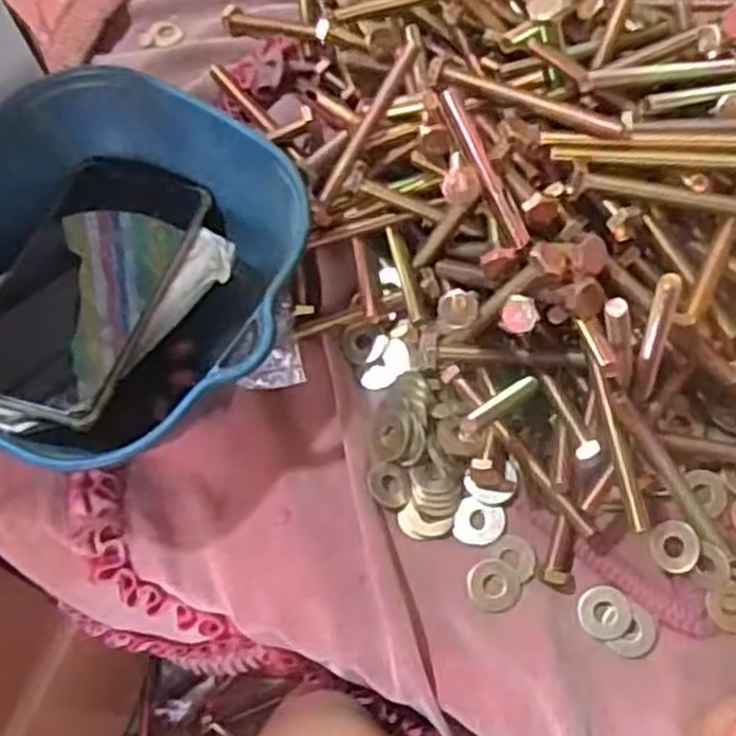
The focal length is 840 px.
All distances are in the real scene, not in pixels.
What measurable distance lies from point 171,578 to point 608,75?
0.33 meters

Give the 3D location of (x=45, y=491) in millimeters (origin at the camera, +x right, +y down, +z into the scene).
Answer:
(-166, 64, 435)

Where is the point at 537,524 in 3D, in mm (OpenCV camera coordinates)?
(84, 78, 409)

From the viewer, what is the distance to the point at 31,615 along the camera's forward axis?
25.48 inches

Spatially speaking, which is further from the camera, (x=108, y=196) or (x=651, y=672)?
(x=108, y=196)

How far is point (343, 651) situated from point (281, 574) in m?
0.05

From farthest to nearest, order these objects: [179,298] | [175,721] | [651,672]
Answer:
[175,721] → [179,298] → [651,672]

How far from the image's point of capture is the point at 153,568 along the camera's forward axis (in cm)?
42.4

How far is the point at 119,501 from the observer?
43.4 cm

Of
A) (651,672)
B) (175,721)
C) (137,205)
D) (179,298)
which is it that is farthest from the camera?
(175,721)

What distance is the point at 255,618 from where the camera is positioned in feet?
1.34

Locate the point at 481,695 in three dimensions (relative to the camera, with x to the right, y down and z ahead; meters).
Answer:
(0.054, 0.156, 0.392)

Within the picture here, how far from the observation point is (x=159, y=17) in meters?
0.57

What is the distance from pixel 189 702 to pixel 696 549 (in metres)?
0.58

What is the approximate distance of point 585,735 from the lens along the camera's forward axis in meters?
0.38

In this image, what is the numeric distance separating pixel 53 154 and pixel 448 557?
0.30 m

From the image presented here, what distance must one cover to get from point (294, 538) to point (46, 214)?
22.1 centimetres

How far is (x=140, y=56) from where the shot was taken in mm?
548

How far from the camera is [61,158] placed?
0.46 meters

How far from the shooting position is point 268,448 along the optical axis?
433mm

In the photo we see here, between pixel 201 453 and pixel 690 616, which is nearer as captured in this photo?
pixel 690 616

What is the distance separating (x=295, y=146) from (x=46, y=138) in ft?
0.45
